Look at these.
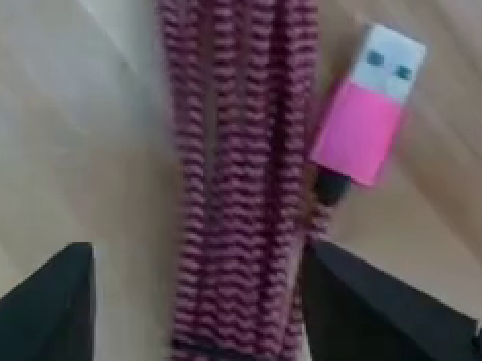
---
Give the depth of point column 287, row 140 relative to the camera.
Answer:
About 121 mm
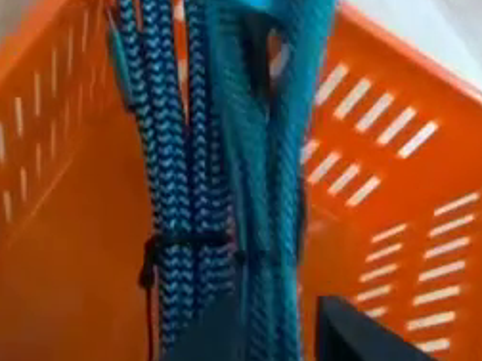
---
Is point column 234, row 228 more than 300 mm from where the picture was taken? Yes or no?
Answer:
No
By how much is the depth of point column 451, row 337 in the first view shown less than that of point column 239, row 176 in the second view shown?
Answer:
32 mm
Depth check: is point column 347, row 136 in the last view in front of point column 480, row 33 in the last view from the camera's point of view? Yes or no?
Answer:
Yes
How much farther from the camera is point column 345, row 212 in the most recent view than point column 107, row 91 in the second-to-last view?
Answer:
51 mm
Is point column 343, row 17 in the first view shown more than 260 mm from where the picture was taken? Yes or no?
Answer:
No
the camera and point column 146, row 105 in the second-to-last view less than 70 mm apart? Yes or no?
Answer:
No
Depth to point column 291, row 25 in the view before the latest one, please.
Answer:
About 119 mm
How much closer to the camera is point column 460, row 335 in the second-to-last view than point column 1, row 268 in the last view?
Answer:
62 mm
